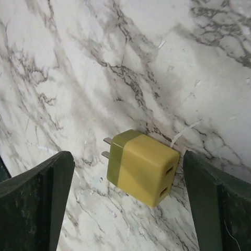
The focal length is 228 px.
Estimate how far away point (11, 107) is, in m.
0.317
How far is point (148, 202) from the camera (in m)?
0.160
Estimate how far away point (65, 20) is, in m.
0.203
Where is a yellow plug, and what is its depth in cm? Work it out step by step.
Pixel: (142, 167)
Edge pixels: (109, 149), (171, 183)
Apparent size = √((171 − 109)² + (183 − 149)²) = 71 px
Actual size ≈ 5.1 cm
Depth = focal length × actual size ÷ apparent size = 228 × 5.1 ÷ 71 = 16.4 cm
